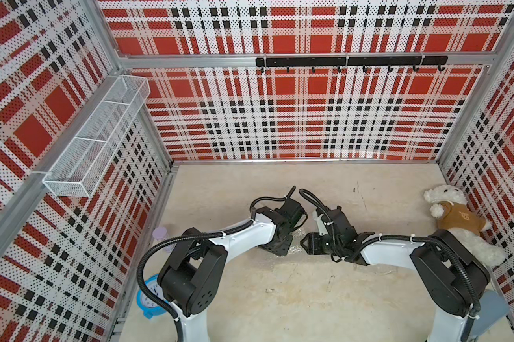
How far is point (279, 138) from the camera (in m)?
1.210
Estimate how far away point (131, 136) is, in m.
1.017
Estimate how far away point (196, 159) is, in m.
1.277
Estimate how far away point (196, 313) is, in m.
0.512
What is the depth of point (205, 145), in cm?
122.9
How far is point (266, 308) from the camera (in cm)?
85.4
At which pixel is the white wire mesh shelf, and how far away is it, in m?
(107, 123), 0.815 m
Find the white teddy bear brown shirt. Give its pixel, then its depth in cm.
(448, 204), 98.0 cm
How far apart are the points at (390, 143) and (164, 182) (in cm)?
98.0
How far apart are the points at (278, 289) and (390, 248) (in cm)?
42.3
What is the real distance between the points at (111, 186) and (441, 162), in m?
1.257
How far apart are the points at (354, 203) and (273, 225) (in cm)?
52.4
